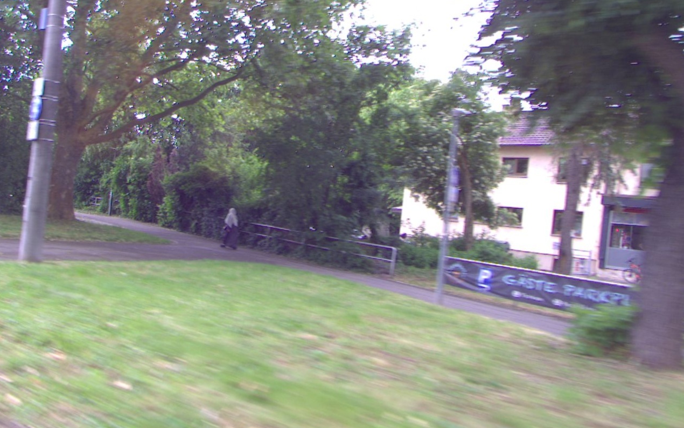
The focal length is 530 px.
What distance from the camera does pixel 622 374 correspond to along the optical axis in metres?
6.61

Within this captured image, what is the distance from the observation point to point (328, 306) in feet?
29.3

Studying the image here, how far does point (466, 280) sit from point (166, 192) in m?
19.2

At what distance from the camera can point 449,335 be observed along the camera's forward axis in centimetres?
725

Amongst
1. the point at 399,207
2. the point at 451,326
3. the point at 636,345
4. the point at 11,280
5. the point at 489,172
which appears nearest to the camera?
the point at 11,280

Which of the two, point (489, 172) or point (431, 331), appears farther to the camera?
point (489, 172)

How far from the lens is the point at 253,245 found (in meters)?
22.6

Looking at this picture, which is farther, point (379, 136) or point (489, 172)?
point (489, 172)

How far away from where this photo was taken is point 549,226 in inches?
1202

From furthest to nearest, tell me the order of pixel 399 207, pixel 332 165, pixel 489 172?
1. pixel 399 207
2. pixel 489 172
3. pixel 332 165

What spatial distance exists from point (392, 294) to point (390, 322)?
376 centimetres

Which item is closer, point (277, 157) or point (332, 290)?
point (332, 290)

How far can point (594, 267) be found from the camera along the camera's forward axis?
95.7 ft

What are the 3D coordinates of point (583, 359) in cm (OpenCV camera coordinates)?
(322, 189, 755)

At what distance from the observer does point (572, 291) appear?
13648 mm

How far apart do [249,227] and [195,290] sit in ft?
48.2

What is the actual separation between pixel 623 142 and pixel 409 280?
9870 millimetres

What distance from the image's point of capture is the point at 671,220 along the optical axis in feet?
24.4

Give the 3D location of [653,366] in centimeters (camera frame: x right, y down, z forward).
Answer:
(405, 192, 746)

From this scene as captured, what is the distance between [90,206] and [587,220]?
101 feet

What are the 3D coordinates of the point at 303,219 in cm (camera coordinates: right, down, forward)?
(-154, 19, 2058)

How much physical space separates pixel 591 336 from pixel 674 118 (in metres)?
3.17

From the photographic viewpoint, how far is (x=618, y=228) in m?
29.6
